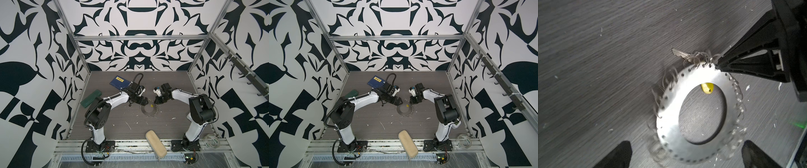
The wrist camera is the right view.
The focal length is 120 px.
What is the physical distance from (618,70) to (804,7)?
187mm

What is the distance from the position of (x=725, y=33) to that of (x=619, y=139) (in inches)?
8.33

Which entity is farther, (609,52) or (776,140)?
(776,140)

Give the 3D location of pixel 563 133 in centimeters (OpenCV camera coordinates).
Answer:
(-10.4, 4.4, 12.9)

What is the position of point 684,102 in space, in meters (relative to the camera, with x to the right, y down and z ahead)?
(0.018, 0.024, 0.170)

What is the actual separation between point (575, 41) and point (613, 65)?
0.040m

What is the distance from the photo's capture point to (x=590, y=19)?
135 mm

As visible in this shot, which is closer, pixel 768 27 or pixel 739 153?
pixel 768 27

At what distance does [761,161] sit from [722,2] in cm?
21.7

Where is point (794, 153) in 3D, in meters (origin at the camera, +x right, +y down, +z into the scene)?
(0.298, 0.160, 0.263)

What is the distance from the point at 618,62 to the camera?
0.143 meters

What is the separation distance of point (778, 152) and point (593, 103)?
0.354 meters

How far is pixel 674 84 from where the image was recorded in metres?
0.160

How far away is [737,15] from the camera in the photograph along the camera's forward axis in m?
0.203

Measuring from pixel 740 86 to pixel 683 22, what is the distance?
0.470 ft

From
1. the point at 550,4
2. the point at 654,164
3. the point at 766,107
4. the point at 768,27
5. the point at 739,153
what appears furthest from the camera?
the point at 766,107

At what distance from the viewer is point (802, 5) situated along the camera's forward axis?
0.088 m

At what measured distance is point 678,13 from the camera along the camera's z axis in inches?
6.55

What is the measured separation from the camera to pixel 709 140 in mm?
185

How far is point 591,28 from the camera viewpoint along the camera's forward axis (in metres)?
0.135

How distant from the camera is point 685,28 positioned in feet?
0.557

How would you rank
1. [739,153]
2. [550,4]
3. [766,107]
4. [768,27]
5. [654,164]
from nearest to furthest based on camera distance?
[768,27], [550,4], [654,164], [739,153], [766,107]

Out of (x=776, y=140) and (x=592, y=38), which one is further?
(x=776, y=140)
